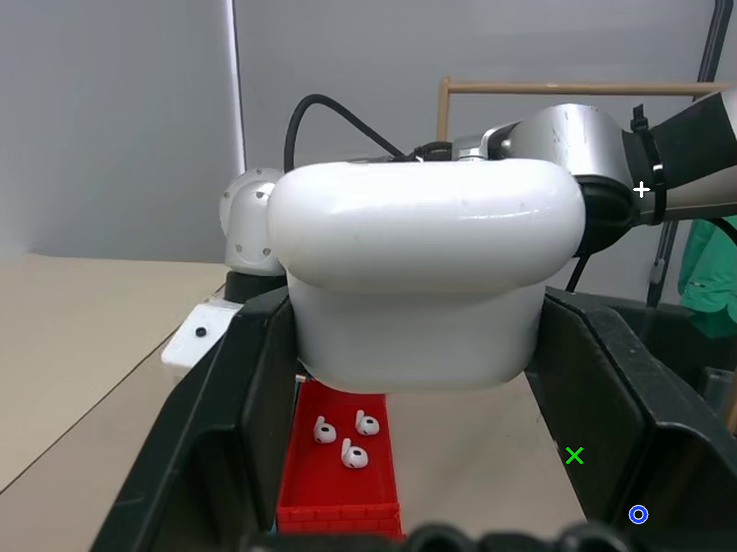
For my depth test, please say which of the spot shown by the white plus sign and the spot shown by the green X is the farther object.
the spot shown by the white plus sign
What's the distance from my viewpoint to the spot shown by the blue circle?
0.064 metres
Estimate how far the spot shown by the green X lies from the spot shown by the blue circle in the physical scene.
0.013 metres
